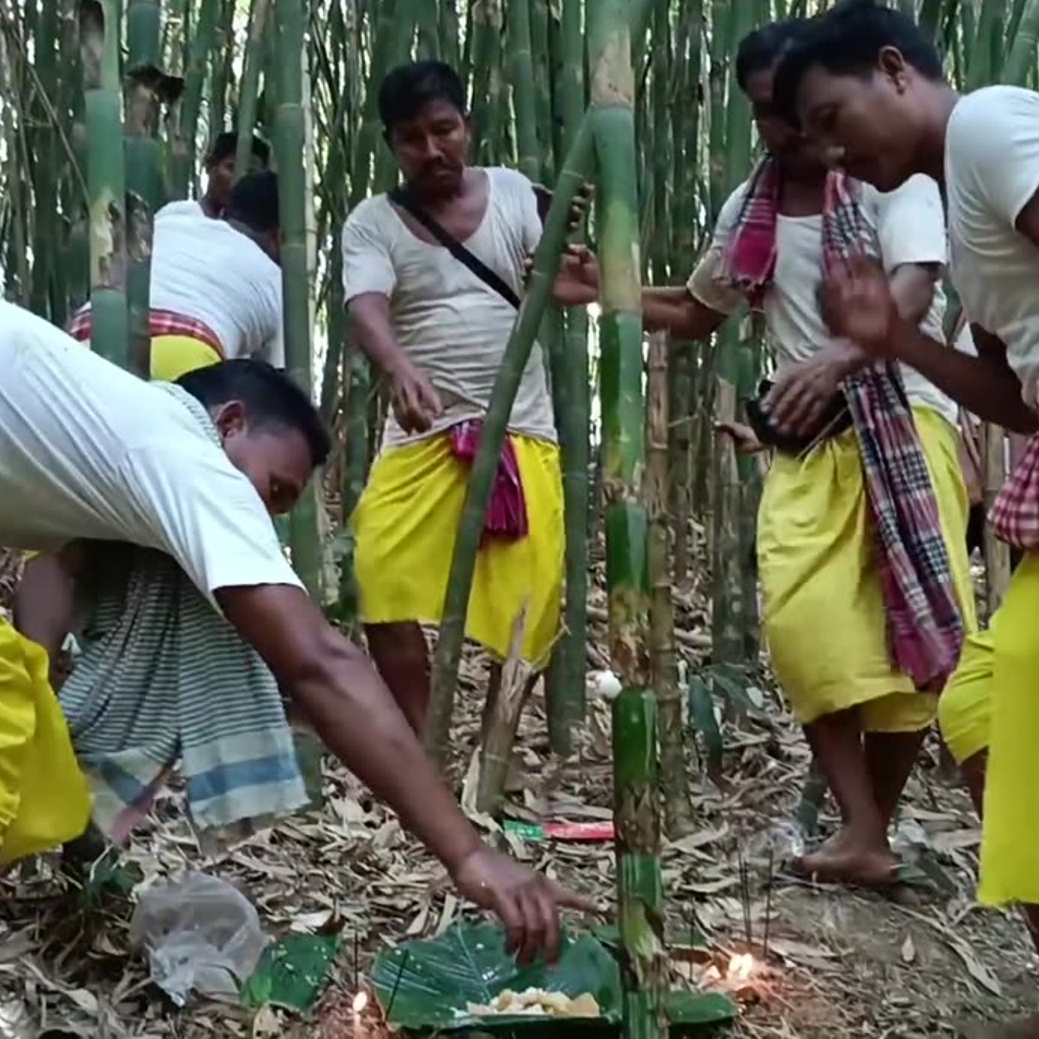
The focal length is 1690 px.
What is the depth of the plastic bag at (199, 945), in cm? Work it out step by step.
Endpoints: (130, 938), (267, 938)
Physical size ≈ 15.5 cm
Size in pixels = 267 − 130 = 137 px
Depth = focal length × physical size / size in pixels = 1690 × 15.5 / 137 = 191.2 cm
